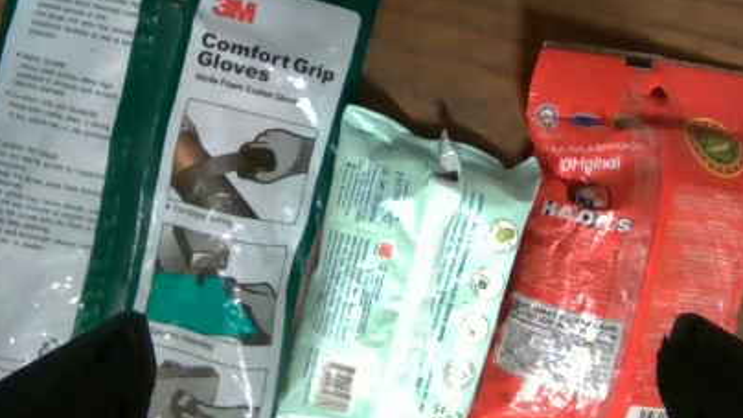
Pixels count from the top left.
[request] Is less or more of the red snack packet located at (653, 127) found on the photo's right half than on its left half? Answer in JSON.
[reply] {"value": "more"}
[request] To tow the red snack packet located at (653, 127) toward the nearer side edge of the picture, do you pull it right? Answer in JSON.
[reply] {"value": "yes"}
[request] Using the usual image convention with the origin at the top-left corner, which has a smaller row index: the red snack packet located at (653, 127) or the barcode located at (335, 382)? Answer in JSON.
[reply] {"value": "the red snack packet"}
